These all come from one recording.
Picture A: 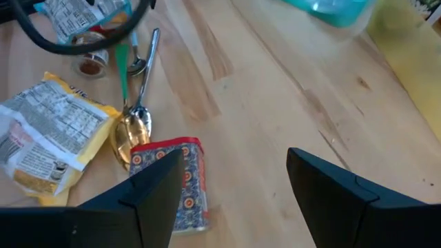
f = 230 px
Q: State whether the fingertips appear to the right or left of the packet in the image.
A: right
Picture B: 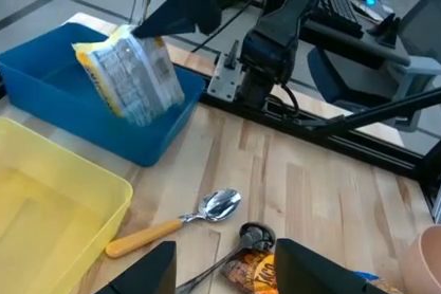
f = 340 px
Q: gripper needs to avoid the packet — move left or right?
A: right
